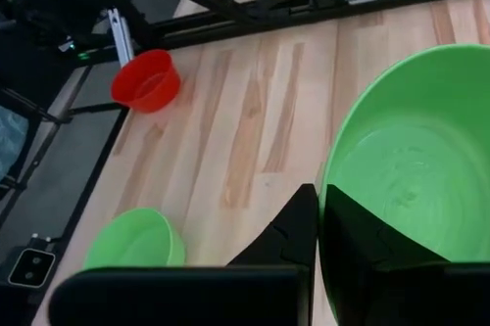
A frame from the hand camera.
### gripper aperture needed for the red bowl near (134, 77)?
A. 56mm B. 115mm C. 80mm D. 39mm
B

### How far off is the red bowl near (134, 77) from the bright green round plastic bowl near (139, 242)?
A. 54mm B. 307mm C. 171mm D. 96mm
B

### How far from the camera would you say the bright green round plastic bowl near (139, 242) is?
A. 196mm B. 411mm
B

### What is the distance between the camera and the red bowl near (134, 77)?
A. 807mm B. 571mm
B

